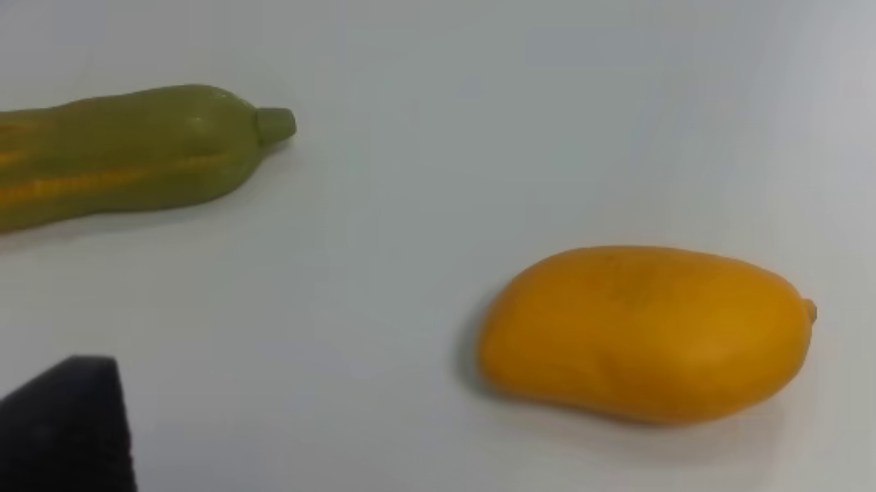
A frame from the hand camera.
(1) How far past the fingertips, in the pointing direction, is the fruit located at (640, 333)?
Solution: About 19.2 cm.
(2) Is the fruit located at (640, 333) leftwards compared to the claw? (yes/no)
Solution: No.
